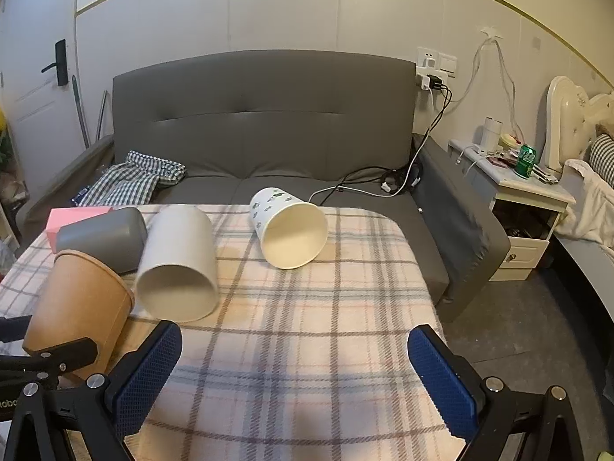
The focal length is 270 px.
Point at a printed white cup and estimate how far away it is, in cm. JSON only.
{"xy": [290, 226], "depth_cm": 27.8}
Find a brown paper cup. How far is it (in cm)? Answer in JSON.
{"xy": [84, 300], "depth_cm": 15.2}
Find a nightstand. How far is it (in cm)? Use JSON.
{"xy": [517, 201], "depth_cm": 68.2}
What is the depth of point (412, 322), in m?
0.227
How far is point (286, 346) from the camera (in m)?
0.210
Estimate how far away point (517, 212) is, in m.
0.904
